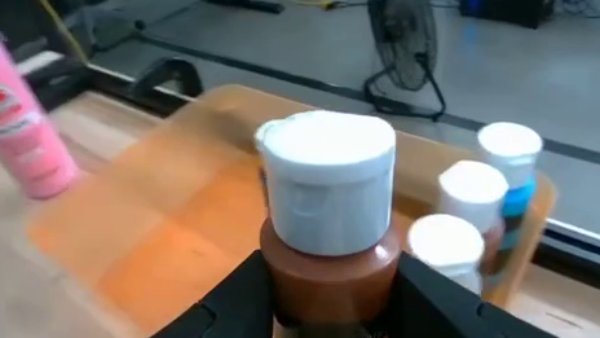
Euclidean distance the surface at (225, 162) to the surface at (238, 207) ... 5.6 centimetres
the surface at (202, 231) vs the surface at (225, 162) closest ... The surface at (202, 231)
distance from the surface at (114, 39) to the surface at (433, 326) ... 324.9 centimetres
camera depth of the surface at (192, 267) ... 29.1 centimetres
